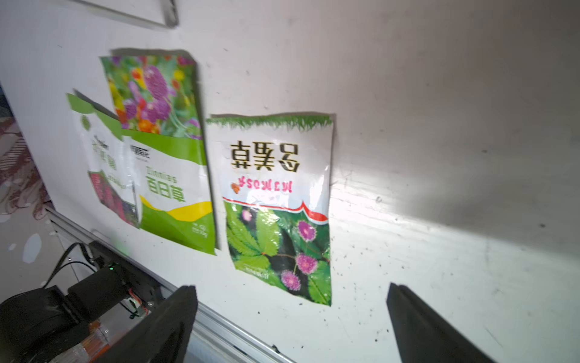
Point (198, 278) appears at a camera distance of 0.263 meters.
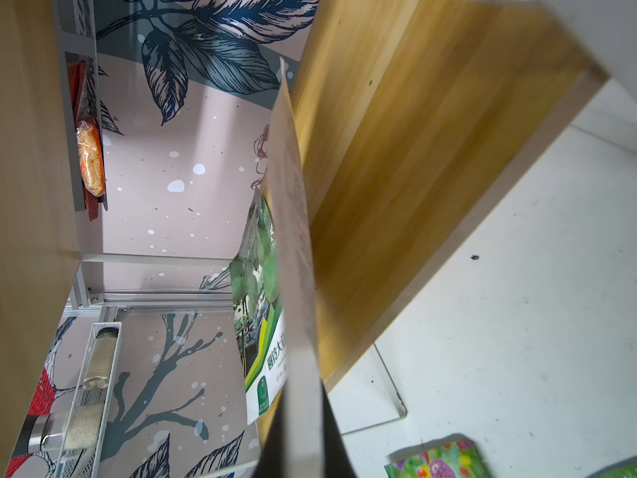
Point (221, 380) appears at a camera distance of 0.684 meters.
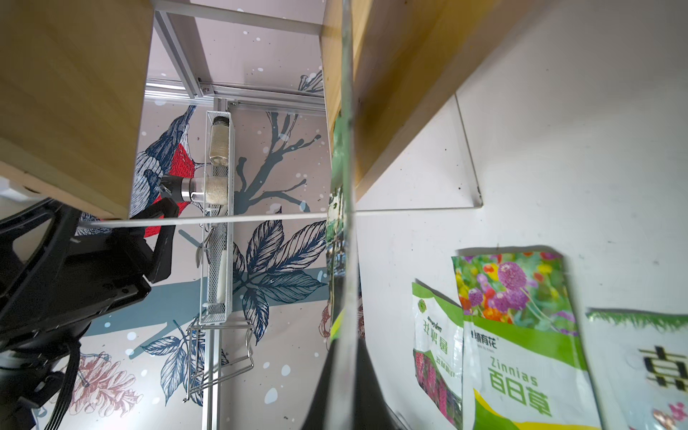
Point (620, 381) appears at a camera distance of 0.157 meters.
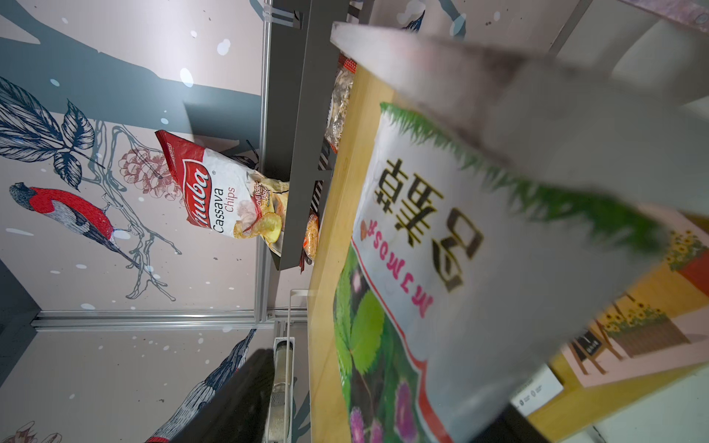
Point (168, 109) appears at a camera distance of 0.409 meters.
